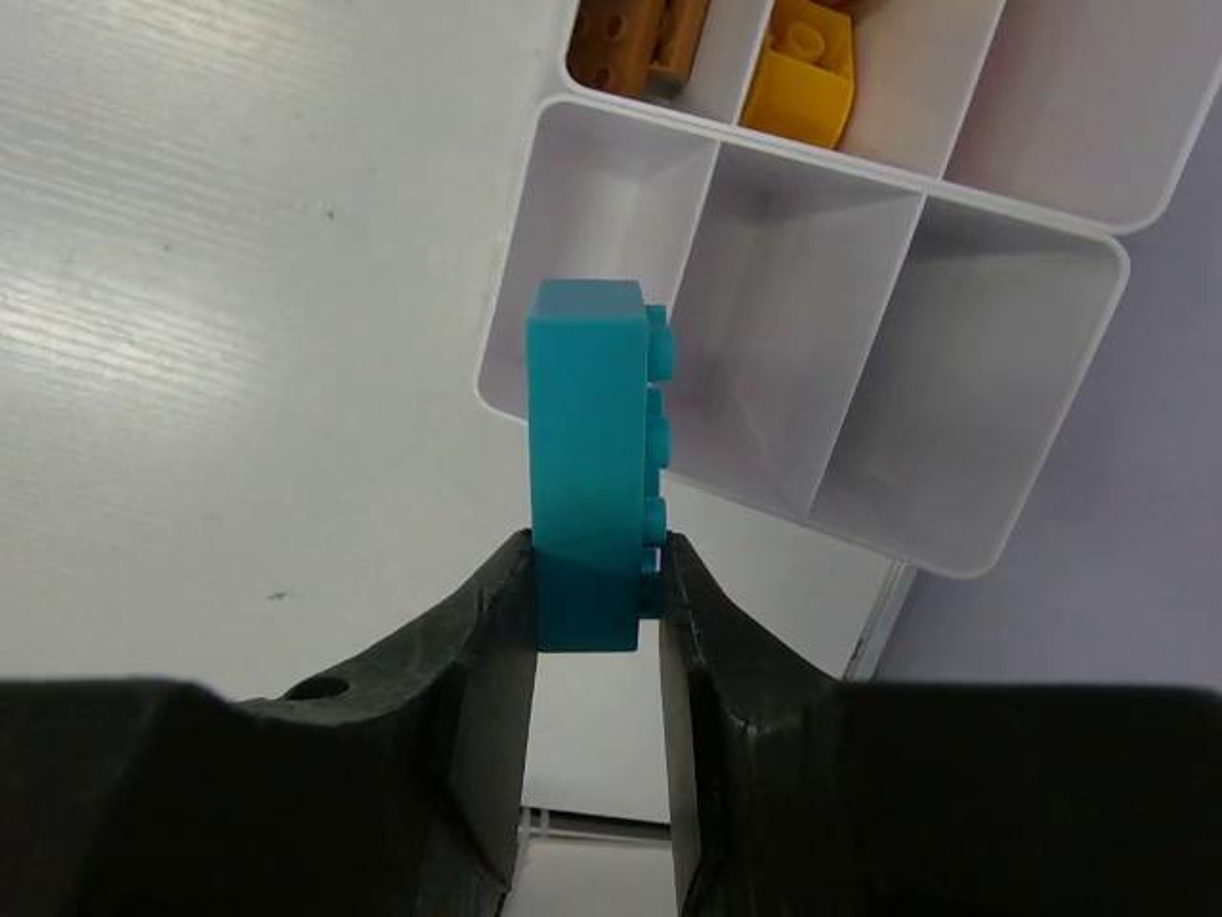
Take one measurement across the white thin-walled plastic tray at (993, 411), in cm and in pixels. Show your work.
Real size: about 15.9 cm
Opposite edges: (542, 97), (1115, 301)
Apparent size = sqrt((1115 - 542)^2 + (301 - 97)^2) = 608 px
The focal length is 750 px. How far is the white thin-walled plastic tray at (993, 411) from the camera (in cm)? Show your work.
Distance from the camera = focal length * real size / apparent size = 750 * 15.9 / 608 = 19.6 cm
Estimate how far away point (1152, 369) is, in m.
0.302
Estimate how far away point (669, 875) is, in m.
0.393
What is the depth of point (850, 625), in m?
0.372
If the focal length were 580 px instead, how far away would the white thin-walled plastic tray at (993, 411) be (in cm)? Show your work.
Distance from the camera = focal length * real size / apparent size = 580 * 15.9 / 608 = 15.2 cm
